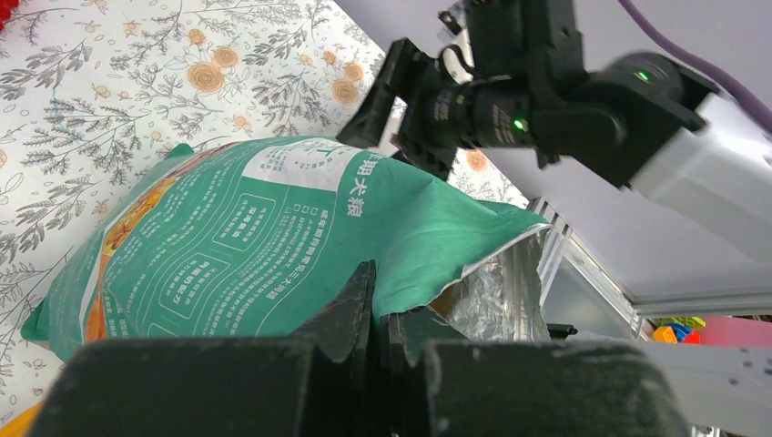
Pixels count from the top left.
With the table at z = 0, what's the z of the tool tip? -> 0.323 meters
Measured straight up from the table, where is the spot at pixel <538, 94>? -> 0.300 meters
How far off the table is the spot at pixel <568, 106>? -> 0.316 meters
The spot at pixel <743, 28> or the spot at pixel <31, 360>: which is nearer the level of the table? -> The spot at pixel <31, 360>
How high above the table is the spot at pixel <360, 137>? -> 0.162 meters
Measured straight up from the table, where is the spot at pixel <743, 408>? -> 0.303 meters
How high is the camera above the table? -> 0.457 meters
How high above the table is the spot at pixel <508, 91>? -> 0.276 meters
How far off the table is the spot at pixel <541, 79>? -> 0.305 meters
